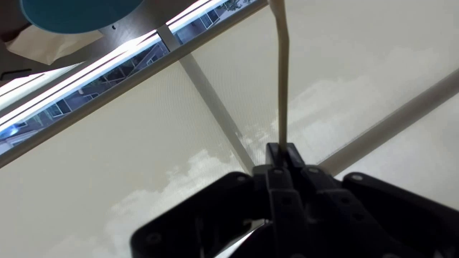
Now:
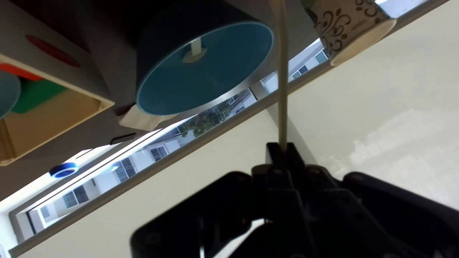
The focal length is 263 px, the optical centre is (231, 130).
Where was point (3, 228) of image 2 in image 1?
out of view
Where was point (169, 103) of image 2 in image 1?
[60, 21]
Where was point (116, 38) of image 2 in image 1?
out of view
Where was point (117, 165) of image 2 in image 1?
[16, 126]
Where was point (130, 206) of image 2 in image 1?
[38, 165]
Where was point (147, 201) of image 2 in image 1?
[57, 158]
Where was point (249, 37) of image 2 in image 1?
out of view
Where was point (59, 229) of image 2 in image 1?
out of view
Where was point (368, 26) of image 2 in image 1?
out of view
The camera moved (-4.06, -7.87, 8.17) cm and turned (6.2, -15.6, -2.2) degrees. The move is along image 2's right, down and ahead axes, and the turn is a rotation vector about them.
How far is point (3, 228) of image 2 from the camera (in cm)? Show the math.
In image 1: out of view, so can't triangulate
Depth by eye: about 121.4 cm
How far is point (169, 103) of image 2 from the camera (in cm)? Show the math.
In image 1: (60, 21)
Lens distortion: small
Without the rotation = (60, 21) rotated by (-6.2, 15.6, 2.2) degrees = (155, 60)
Parallax in y = 60 - 103 = -43 px
Pixels from centre = 60 - 130 = -70 px
Depth = (focal length * move down - pixels from centre * move ahead) / parallax = (263 * (-7.87) - (-70) * 8.17) / (-43) = (-2069.81 - (-571.9)) / (-43) = -1497.91 / (-43) = 34.8 cm
